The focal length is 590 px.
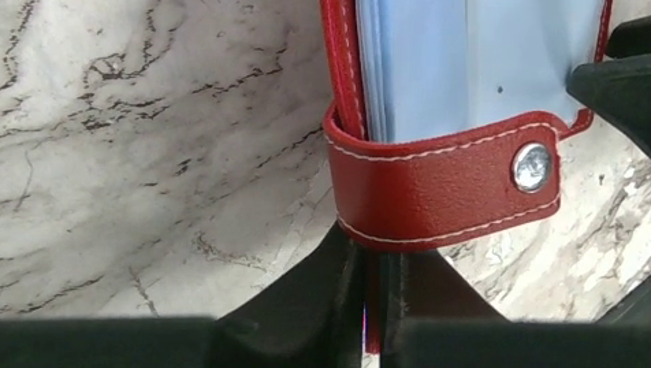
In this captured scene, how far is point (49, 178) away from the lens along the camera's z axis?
0.134 meters

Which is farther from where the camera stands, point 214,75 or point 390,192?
point 214,75

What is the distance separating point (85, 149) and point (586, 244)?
0.737 ft

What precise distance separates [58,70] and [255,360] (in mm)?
102

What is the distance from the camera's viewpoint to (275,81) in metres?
0.152

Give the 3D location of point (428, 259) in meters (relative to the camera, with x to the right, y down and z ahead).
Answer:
(0.018, 0.013, 0.101)

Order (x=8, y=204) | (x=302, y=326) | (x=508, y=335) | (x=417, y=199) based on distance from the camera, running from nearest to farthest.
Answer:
(x=508, y=335) → (x=302, y=326) → (x=417, y=199) → (x=8, y=204)

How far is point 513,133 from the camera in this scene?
0.106m

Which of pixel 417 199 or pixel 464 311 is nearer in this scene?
pixel 464 311

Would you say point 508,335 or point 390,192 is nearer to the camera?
point 508,335

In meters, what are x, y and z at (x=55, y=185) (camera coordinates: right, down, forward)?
(-0.056, 0.000, 0.135)

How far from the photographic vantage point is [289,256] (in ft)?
0.578

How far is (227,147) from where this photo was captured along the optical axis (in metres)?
0.152

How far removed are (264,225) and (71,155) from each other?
0.053 metres

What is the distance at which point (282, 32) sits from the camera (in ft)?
0.485

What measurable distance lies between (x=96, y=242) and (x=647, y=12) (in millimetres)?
225

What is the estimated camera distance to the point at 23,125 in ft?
0.417

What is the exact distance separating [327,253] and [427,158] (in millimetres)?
25

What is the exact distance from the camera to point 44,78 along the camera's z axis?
0.125 meters

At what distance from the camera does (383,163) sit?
4.06 inches

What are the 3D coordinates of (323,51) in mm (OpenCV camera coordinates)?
(0, -35, 156)

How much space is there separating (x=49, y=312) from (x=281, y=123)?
6.8cm

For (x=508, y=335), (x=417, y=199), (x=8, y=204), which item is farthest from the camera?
(x=8, y=204)
